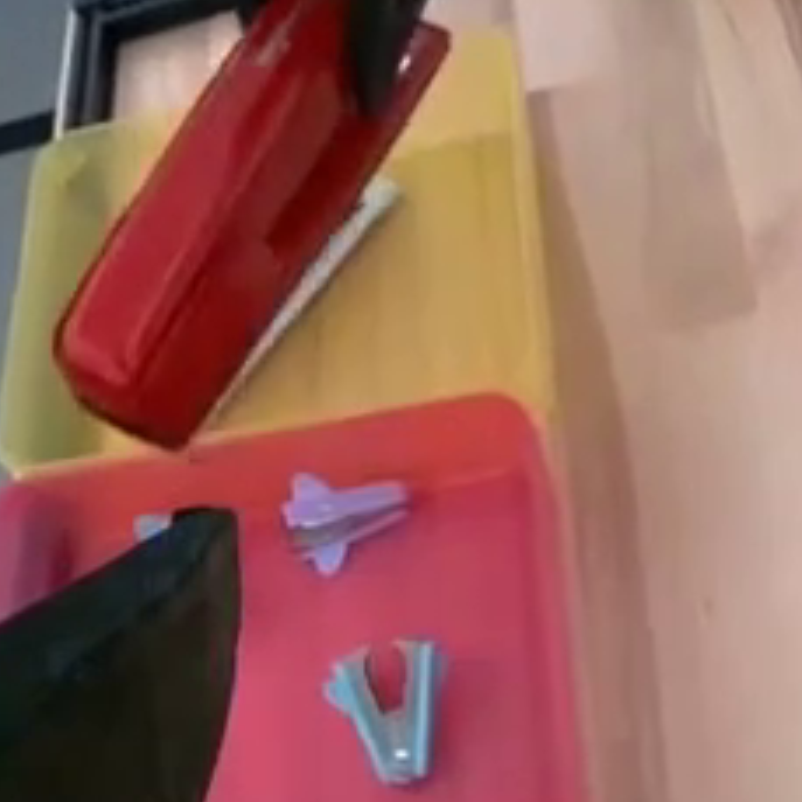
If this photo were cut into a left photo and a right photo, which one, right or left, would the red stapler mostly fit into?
Left
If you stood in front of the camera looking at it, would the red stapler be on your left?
No
